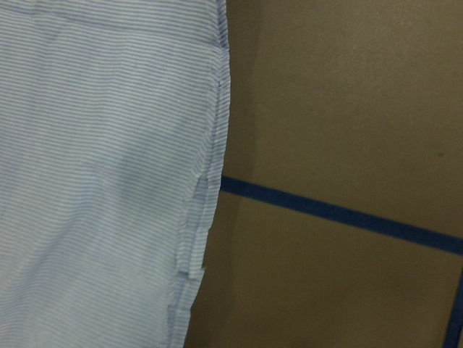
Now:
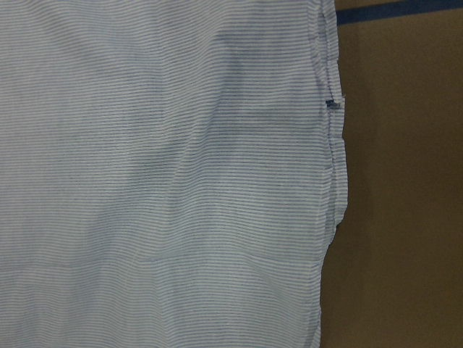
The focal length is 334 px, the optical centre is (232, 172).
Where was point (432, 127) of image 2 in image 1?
[278, 333]
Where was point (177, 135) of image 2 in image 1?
[10, 247]
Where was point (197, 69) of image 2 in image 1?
[56, 184]
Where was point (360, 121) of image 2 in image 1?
[213, 300]
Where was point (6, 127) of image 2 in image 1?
out of view
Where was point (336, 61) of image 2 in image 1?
[204, 232]
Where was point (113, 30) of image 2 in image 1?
out of view
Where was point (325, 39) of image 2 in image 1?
[200, 205]
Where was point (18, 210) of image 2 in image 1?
out of view
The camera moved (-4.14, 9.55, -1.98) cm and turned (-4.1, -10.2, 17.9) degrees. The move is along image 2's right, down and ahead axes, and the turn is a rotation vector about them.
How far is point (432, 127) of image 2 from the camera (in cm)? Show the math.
Match in image 1: (278, 333)
Lens distortion: small
Corrected for the turn = (278, 333) rotated by (4.1, 10.2, -17.9) degrees = (383, 281)
Disparity in y = 281 - 127 = 154 px
Pixels from centre = 281 - 172 = 109 px
Depth = (focal length · move down - pixels from centre · move ahead) / disparity = (334 · 9.55 - 109 · (-1.98)) / 154 = (3189.7 - (-215.82)) / 154 = 3405.52 / 154 = 22.1 cm
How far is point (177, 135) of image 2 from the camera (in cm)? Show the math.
Match in image 1: (10, 247)
Lens distortion: small
Corrected for the turn = (10, 247) rotated by (4.1, 10.2, -17.9) degrees = (115, 266)
Disparity in y = 266 - 135 = 131 px
Pixels from centre = 266 - 172 = 94 px
Depth = (focal length · move down - pixels from centre · move ahead) / disparity = (334 · 9.55 - 94 · (-1.98)) / 131 = (3189.7 - (-186.12)) / 131 = 3375.82 / 131 = 25.8 cm
